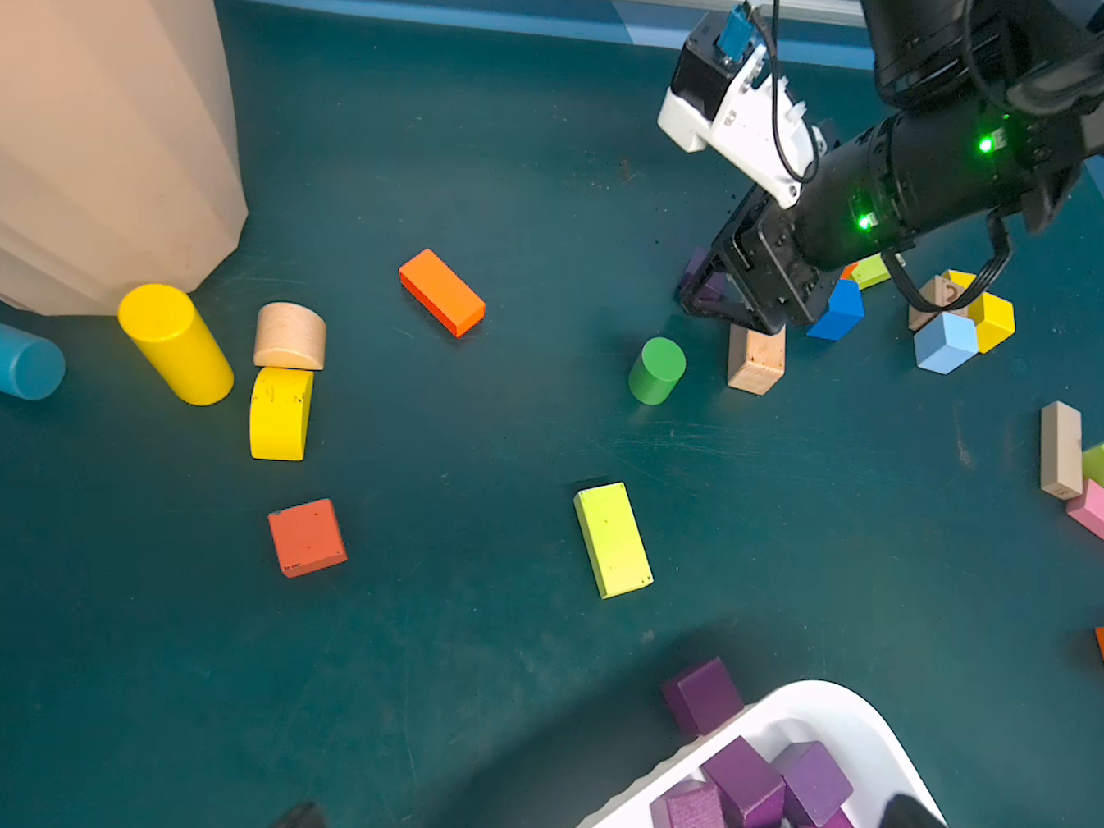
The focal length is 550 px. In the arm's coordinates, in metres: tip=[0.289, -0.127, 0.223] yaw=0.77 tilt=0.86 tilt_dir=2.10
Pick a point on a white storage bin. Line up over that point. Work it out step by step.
White storage bin: at (828, 698)
Going straight down, the gripper lands at: (492, 751)
Offset right in the image ≈ 0.158 m
Offset up in the image ≈ 0.022 m
Image right, in the arm's axes = (cos(yaw), sin(yaw)) = (cos(0.77), sin(0.77)) = (0.718, 0.696)
Image up, in the arm's axes = (-sin(yaw), cos(yaw)) = (-0.696, 0.718)
Move = offset right * image right + offset up * image up = 0.158 * (0.718, 0.696) + 0.022 * (-0.696, 0.718) = (0.098, 0.126) m
New position = tip + move = (0.289, -0.127) + (0.098, 0.126) = (0.387, -0.001) m
Length of the move = sqrt(0.098^2 + 0.126^2) = 0.160 m
Lined up to begin with (within 0.02 m)? 0.160 >= 0.02, so no
